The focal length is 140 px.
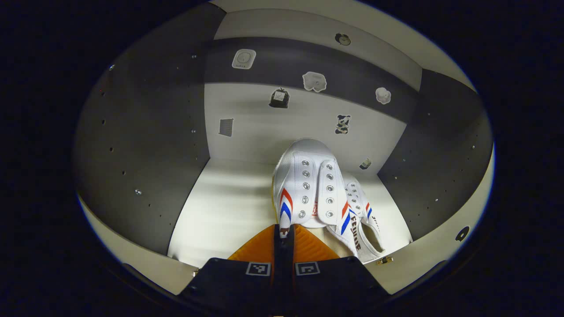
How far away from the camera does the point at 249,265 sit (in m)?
0.051

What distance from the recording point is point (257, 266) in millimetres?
51
